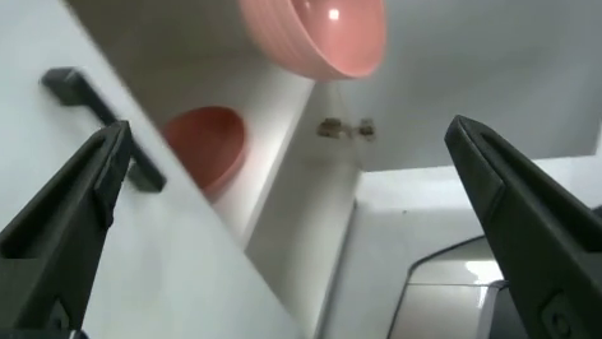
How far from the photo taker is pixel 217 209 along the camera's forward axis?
48.9 cm

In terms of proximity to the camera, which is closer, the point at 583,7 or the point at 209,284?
the point at 209,284

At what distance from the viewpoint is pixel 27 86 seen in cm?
20.2

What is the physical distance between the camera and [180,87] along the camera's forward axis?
27.39 inches

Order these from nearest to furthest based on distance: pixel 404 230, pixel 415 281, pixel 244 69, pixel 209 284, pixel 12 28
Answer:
pixel 12 28 → pixel 209 284 → pixel 415 281 → pixel 244 69 → pixel 404 230

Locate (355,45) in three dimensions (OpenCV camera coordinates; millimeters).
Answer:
(55, -130, 440)

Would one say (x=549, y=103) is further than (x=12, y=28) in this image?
Yes

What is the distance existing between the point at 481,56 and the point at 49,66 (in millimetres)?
603

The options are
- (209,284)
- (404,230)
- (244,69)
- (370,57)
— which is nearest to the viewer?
(209,284)

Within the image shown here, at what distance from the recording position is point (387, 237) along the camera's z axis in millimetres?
881

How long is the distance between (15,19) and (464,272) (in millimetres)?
536

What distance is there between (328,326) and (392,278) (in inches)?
6.00

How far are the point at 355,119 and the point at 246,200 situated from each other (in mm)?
351

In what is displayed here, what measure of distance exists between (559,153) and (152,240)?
28.86 inches

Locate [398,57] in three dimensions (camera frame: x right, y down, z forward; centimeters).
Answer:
(15.1, -17.5, 66.6)

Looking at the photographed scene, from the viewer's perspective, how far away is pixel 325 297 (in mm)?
705

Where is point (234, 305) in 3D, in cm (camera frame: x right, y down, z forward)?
(-6.4, 12.8, 39.4)

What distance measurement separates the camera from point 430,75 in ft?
2.24

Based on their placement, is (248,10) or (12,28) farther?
(248,10)

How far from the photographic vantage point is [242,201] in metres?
0.49

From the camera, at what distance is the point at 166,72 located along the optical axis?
741mm

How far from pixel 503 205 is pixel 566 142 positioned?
2.463ft

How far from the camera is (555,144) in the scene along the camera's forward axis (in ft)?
2.47
